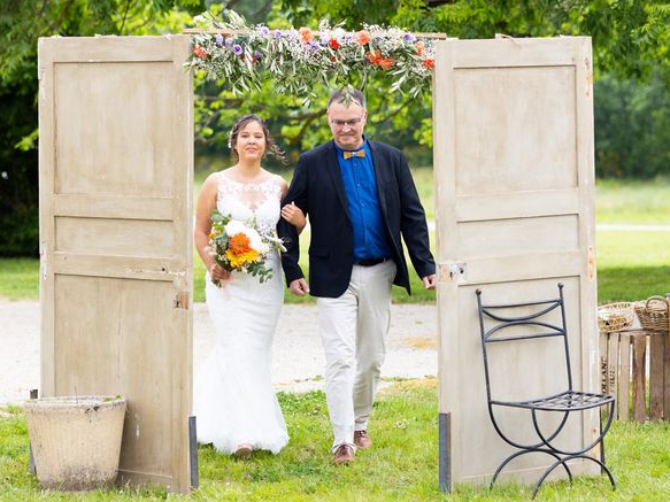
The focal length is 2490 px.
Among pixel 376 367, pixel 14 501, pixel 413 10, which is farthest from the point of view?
pixel 413 10

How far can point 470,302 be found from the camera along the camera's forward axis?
1304cm

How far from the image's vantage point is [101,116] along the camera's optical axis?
13252 millimetres

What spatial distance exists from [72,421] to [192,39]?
2.07m

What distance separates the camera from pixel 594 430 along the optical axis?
541 inches

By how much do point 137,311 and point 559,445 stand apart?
2.41 metres

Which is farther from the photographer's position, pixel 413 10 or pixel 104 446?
pixel 413 10

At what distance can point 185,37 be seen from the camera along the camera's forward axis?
1264 centimetres

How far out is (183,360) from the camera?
12.9 m

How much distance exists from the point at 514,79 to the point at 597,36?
568 inches

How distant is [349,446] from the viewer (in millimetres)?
14331

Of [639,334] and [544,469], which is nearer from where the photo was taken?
[544,469]

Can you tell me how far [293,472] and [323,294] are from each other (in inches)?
42.2

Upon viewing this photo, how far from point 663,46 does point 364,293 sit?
16.9 metres

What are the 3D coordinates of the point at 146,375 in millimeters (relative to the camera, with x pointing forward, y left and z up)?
(13256, 1004, -661)

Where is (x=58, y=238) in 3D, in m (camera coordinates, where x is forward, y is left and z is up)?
(13.74, 1.53, 0.07)

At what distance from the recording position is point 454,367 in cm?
1296

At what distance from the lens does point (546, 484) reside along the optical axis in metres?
13.4

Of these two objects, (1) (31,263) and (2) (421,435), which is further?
(1) (31,263)

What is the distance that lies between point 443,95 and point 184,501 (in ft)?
8.04

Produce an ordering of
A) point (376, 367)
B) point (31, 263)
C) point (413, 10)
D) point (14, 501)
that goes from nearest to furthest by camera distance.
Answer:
point (14, 501) → point (376, 367) → point (413, 10) → point (31, 263)

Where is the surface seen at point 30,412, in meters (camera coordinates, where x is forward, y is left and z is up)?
(13.14, 1.61, -0.86)

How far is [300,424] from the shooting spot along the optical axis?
55.1 ft
